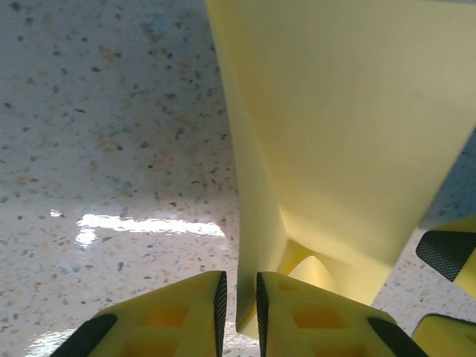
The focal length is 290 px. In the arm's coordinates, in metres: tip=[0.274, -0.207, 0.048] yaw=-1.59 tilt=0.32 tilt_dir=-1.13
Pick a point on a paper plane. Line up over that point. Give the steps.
Paper plane: at (335, 148)
Where the gripper would land: (217, 228)
Gap right in the picture ≈ 0.053 m
Gap up in the picture ≈ 0.033 m
Picture right, in the arm's axes = (cos(yaw), sin(yaw)) = (cos(-1.59), sin(-1.59)) = (-0.019, -1.000)
Picture up, in the arm's axes = (-sin(yaw), cos(yaw)) = (1.000, -0.019)
Move = gap right × picture right + gap up × picture up = 0.053 × (-0.019, -1.000) + 0.033 × (1.000, -0.019) = (0.032, -0.054) m
New position = tip + move = (0.274, -0.207) + (0.032, -0.054) = (0.306, -0.261) m
Length of the move = √(0.032² + (-0.054)²) = 0.063 m
Lined up to begin with (within 0.02 m)? 0.063 ≥ 0.02, so no
